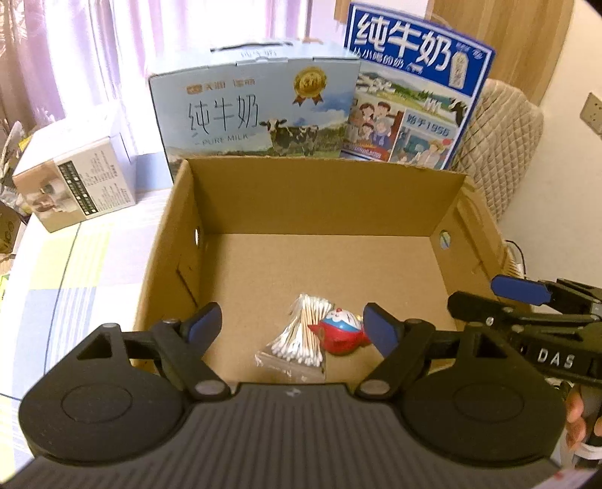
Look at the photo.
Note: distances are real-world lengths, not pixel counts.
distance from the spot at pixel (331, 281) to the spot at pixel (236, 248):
0.128m
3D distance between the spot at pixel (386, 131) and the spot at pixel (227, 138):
0.266m
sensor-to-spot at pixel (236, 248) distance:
0.358m
